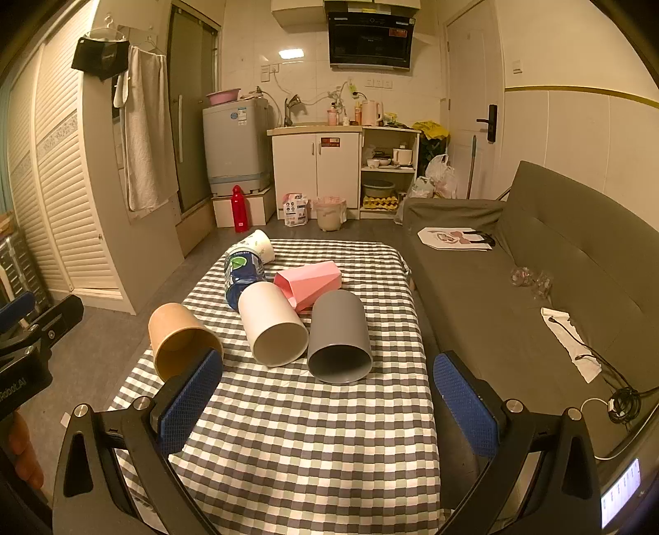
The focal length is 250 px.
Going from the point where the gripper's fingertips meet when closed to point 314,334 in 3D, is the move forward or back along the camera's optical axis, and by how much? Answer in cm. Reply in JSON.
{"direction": "forward", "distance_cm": 14.1}

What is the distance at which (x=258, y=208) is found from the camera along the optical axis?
6.474ft

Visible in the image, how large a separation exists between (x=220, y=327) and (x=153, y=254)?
1.26m

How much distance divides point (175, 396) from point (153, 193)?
1.46m

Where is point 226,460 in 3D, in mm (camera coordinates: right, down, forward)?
(-101, 180, 185)

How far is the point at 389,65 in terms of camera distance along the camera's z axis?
1600 mm

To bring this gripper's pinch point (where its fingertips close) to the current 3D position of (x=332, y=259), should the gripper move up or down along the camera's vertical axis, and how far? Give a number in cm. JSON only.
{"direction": "up", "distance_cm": 7.1}

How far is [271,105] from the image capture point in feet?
6.37

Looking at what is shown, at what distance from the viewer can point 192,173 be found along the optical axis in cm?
165.6

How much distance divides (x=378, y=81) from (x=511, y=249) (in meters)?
1.89

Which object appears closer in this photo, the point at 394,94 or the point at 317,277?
the point at 317,277

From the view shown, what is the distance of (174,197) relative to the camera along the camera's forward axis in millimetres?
1442

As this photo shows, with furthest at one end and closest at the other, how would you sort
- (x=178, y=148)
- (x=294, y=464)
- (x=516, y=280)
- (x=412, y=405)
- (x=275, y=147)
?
(x=275, y=147)
(x=178, y=148)
(x=516, y=280)
(x=412, y=405)
(x=294, y=464)

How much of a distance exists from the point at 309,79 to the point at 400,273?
2.25 metres

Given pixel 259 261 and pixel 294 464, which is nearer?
pixel 294 464

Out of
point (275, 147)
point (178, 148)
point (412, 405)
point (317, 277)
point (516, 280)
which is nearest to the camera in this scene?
point (412, 405)

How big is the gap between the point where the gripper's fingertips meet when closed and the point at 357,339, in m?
0.13

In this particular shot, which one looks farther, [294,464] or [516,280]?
[516,280]

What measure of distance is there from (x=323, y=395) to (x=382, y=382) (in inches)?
2.71

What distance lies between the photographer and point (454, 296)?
0.72 meters

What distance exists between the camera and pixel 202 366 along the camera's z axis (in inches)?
3.39

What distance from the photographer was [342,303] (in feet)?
0.98

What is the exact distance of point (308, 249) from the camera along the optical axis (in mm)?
560

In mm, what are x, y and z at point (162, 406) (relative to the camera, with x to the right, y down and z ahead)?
(-54, 42, 61)

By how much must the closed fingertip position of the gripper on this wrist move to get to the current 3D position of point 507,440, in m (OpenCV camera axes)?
(0.049, 0.010, -0.082)

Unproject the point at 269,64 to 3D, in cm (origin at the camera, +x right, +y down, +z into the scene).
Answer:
(-56.4, -197.5, 170.9)

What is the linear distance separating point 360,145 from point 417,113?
776mm
